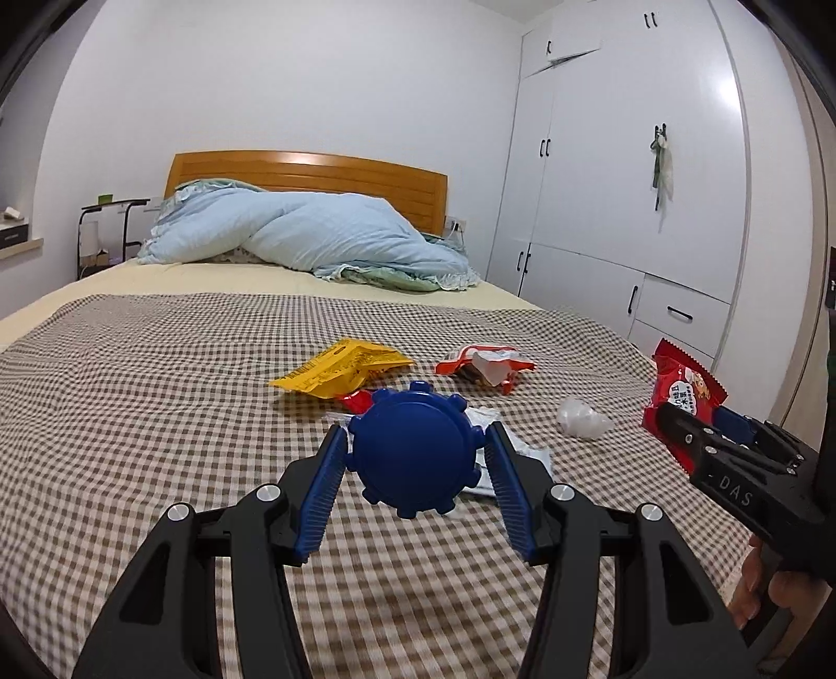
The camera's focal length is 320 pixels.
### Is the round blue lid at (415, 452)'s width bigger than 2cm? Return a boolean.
true

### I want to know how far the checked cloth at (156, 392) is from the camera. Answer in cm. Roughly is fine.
28cm

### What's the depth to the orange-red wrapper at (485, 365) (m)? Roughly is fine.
0.43m

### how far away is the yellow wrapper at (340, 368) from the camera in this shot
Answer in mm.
344mm

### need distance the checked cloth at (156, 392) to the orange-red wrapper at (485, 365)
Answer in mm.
419mm

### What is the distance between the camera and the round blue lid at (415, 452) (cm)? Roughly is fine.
11cm

